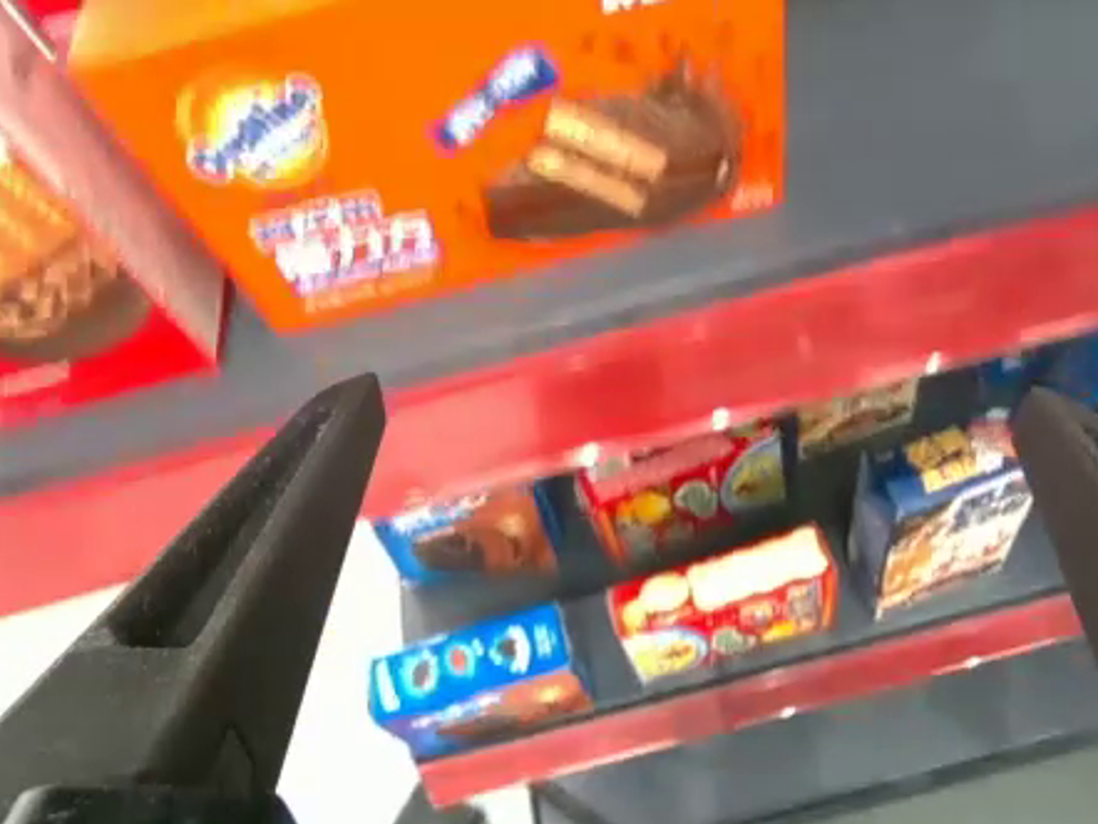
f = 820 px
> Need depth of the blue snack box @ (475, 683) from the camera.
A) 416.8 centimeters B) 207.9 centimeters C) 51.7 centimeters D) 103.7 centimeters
C
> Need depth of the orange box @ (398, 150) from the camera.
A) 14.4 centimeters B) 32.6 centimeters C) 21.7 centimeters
C
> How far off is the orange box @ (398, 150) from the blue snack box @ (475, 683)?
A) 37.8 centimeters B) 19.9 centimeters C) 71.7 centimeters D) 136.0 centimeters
A
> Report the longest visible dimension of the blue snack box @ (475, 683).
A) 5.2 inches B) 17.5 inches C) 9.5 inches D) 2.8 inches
A
